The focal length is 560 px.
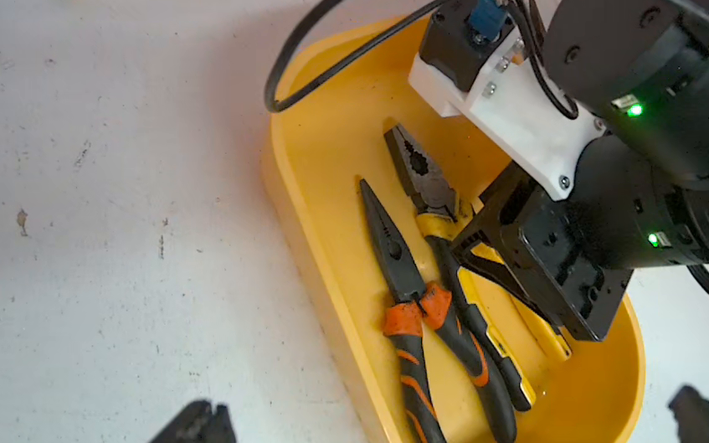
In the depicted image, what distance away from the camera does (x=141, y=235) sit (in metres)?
0.290

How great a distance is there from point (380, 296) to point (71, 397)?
5.73 inches

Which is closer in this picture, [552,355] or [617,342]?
[617,342]

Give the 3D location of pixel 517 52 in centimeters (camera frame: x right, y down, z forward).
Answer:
(7.3, -7.1, 23.6)

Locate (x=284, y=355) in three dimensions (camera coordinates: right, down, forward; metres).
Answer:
(-0.032, 0.060, 0.308)

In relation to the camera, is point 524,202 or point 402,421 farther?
point 402,421

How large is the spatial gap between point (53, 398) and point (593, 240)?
0.777 feet

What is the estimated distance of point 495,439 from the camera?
0.337m

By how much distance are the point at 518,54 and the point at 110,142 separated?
198mm

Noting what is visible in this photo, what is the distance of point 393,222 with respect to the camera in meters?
0.330

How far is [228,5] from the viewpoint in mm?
320

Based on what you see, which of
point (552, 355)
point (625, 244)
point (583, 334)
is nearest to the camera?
point (625, 244)

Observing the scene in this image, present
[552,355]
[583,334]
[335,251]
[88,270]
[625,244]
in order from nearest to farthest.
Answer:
[625,244], [583,334], [88,270], [335,251], [552,355]

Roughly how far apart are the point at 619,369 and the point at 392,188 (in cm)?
16.5

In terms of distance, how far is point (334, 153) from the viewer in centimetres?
32.9

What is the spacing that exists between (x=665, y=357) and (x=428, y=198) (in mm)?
228

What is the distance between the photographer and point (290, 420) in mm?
305

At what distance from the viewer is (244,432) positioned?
297 millimetres

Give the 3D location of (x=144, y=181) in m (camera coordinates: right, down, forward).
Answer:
(-0.099, -0.021, 0.293)

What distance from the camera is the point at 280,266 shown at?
312 millimetres

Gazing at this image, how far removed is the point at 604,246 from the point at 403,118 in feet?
0.500

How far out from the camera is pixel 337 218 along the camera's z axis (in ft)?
1.066

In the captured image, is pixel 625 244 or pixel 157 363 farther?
pixel 157 363
